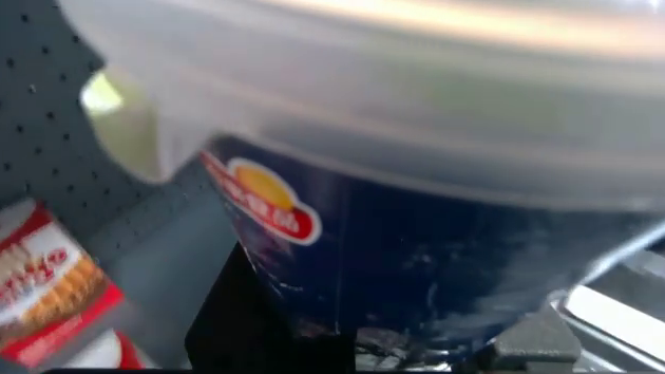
- does the spot at pixel (19, 72) sit further than 60 centimetres away from the lens
- no
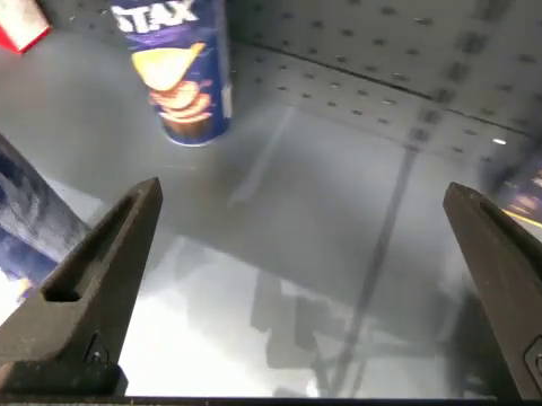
- does the spot at pixel (251, 203) sit further than 20 centimetres away from the lens
- yes
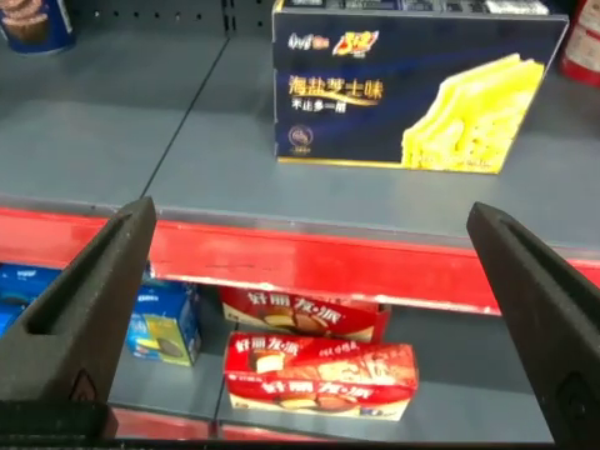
- does the spot at pixel (446, 126) sit further than 60 centimetres away from the lens
- no
